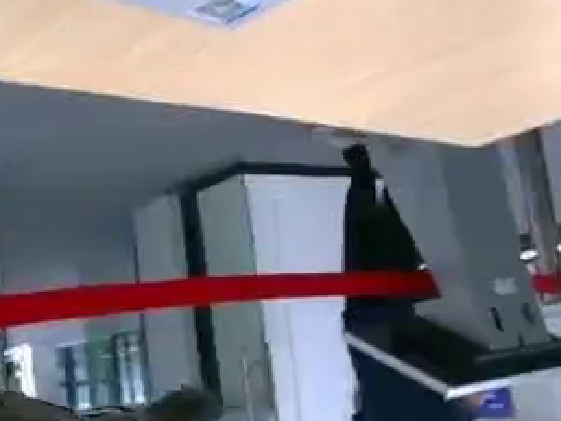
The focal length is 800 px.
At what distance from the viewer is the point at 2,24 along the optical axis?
1.320 feet

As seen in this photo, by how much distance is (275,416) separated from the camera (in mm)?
3587

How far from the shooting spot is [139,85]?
1.679ft

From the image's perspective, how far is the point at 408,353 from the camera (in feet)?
4.939

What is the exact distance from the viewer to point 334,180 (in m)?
4.149

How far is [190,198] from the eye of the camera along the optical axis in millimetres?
4294

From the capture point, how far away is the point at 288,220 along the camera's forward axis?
12.887 ft

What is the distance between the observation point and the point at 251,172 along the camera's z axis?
154.74 inches

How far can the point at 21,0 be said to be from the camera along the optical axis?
38.3 cm

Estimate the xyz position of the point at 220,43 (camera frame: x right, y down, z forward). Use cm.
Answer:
(-3.4, -9.5, 46.4)

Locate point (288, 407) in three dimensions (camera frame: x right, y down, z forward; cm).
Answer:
(4.0, 90.1, 361.5)
